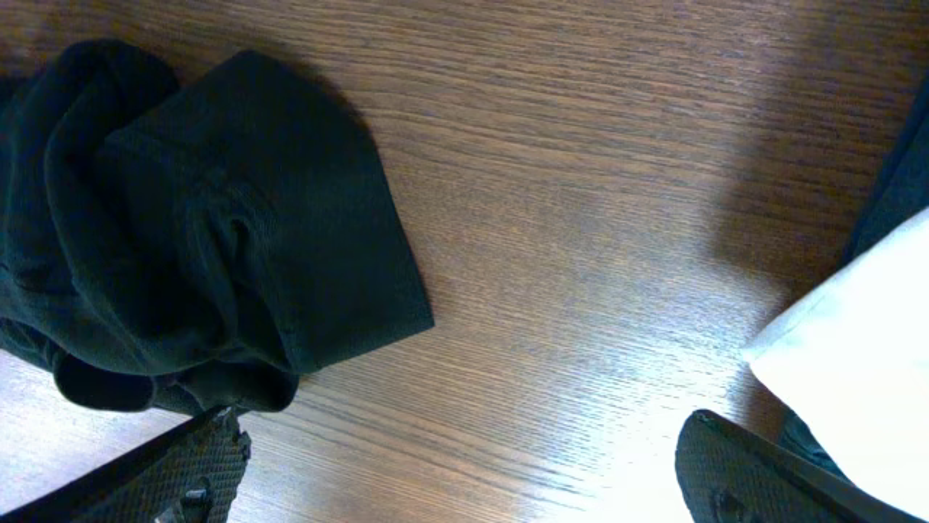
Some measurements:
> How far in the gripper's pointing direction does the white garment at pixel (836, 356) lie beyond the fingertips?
2 in
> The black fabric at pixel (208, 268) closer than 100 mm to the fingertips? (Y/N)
N
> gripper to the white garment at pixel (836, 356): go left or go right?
right
